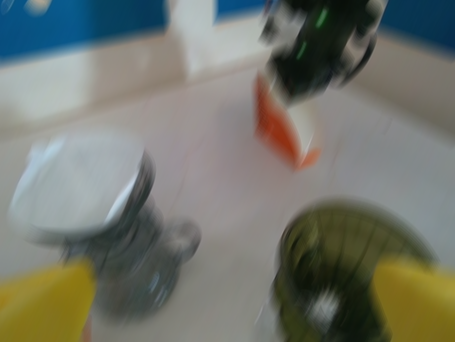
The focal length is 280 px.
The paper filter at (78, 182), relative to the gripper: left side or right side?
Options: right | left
left
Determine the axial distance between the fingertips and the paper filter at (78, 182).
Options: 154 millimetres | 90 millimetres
154 millimetres
